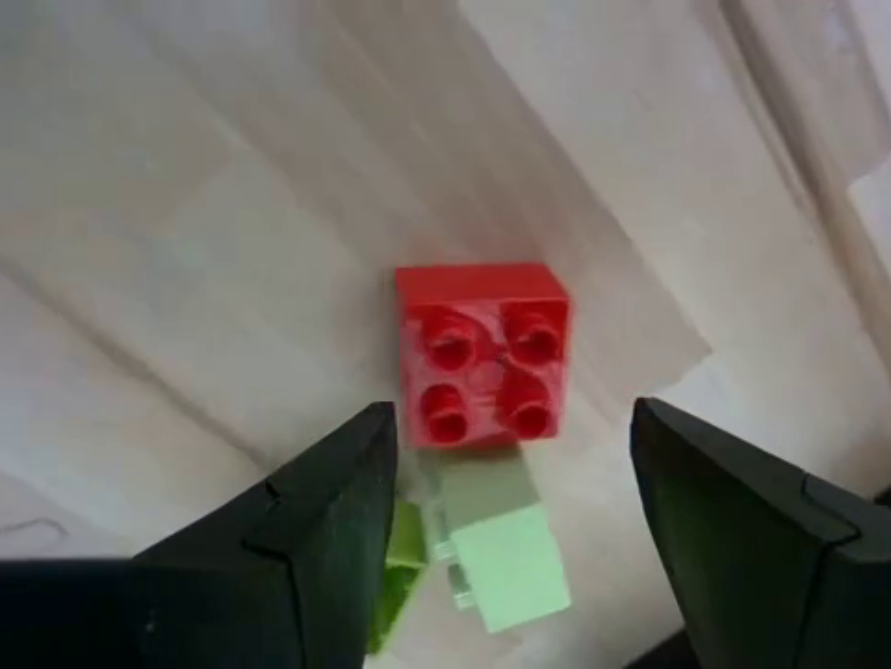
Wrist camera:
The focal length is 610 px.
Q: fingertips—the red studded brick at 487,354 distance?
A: 0.017 m.
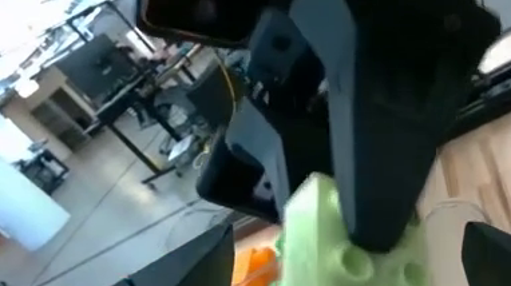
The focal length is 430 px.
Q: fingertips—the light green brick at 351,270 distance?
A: 0.019 m.
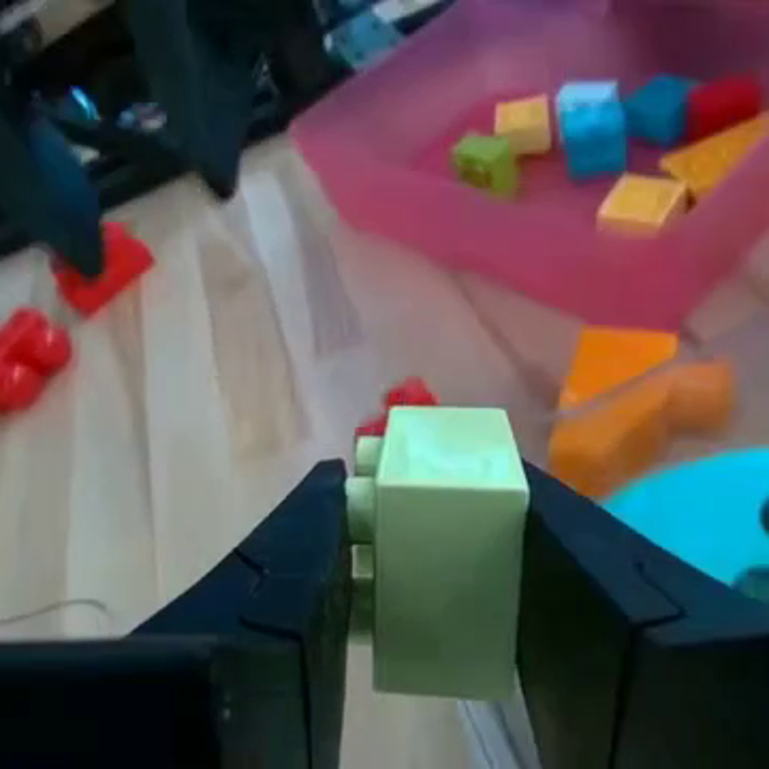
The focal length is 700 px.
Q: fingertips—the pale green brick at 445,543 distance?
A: 0.020 m.
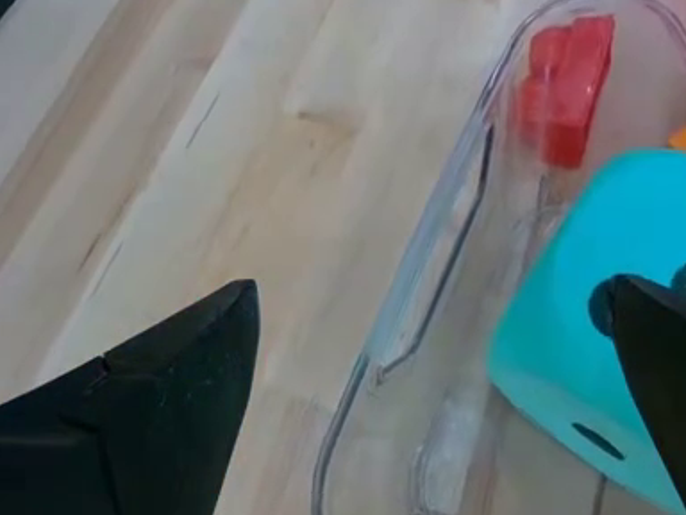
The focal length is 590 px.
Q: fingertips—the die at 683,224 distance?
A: 0.080 m.
